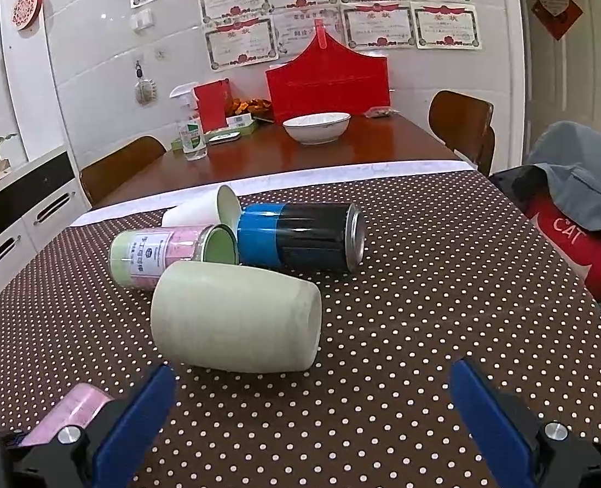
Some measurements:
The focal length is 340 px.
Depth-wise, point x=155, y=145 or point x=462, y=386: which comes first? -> point x=462, y=386
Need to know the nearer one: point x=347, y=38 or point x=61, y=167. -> point x=347, y=38
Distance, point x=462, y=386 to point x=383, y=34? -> about 1.365 m
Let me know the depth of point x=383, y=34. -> about 1.110 m
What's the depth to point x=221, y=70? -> about 1.218 m
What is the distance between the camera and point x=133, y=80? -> about 1.231 m
